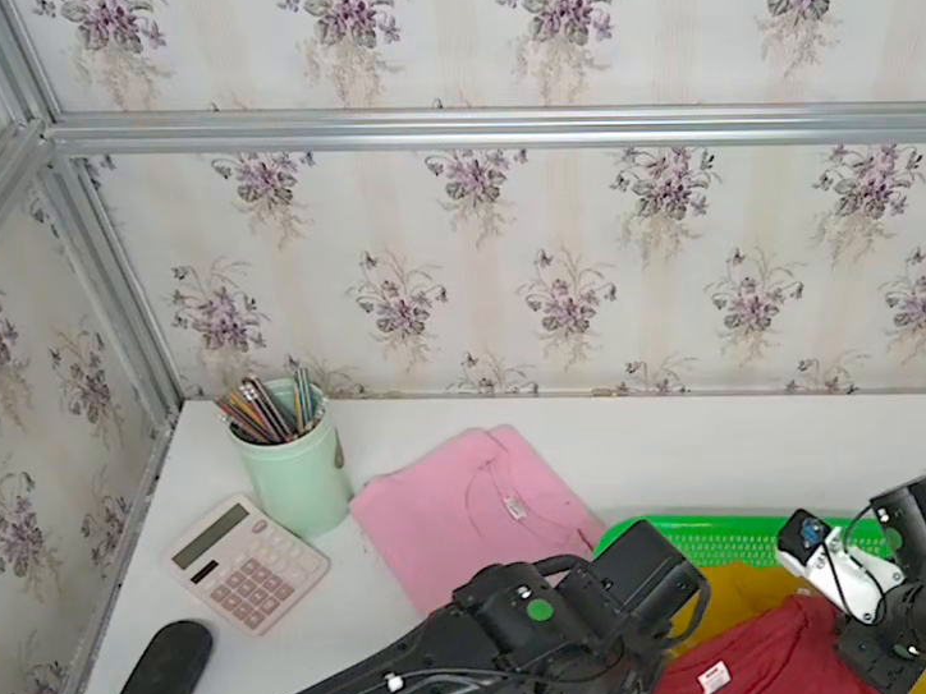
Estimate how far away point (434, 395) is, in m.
1.26
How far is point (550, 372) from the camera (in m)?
1.25
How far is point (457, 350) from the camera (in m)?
1.23
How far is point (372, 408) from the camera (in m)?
1.28
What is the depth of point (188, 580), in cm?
102.5
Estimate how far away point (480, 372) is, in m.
1.25
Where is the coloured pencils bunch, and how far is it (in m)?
(255, 413), 1.025 m
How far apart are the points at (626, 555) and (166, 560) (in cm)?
65.1
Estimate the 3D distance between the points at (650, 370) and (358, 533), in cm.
44.0
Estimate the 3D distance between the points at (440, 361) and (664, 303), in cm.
30.3
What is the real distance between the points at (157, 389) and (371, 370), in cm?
27.6
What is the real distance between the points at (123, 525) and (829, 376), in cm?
92.9
